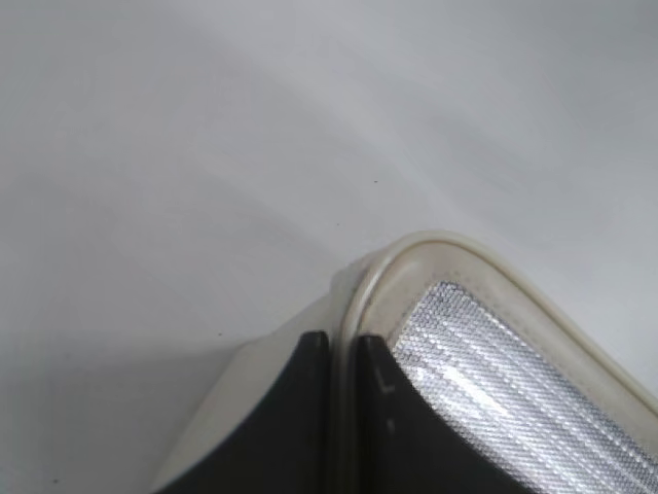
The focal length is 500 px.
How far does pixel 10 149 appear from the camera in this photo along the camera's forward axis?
22.0 cm

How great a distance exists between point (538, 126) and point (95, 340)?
300mm

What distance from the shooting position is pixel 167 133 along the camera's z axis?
249 millimetres

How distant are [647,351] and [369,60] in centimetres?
25.0

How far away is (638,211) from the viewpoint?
358 mm

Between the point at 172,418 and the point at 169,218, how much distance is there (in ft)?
0.287

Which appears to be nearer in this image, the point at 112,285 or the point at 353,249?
the point at 112,285

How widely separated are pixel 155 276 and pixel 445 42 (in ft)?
0.796

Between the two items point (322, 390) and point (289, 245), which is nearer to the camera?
point (322, 390)

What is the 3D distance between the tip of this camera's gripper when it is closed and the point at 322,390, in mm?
28

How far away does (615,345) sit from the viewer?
31.0cm

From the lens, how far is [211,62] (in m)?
0.271

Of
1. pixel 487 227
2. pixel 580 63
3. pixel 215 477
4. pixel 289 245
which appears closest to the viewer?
pixel 215 477

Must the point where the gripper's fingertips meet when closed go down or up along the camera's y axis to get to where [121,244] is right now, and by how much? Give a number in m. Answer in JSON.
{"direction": "up", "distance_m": 0.029}

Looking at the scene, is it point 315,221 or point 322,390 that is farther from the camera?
point 315,221

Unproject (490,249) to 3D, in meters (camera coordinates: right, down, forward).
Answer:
(0.092, 0.011, 0.289)

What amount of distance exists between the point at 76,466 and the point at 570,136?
0.348 meters

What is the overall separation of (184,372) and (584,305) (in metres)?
0.237

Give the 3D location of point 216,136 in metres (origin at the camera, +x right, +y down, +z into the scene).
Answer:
(-0.057, -0.048, 0.258)

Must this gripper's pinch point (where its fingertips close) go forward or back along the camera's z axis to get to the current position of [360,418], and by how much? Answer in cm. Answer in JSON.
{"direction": "back", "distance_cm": 2.3}

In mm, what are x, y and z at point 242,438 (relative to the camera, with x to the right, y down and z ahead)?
(-13, 31, 75)

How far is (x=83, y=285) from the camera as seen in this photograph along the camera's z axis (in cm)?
21.4

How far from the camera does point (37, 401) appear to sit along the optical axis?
0.195 metres

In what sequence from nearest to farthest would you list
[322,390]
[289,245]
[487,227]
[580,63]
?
[322,390]
[289,245]
[487,227]
[580,63]

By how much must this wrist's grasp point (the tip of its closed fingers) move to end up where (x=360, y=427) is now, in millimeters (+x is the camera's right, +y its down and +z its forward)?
(3, 2, -23)

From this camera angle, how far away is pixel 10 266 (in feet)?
0.677

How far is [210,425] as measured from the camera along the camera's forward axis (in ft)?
0.701
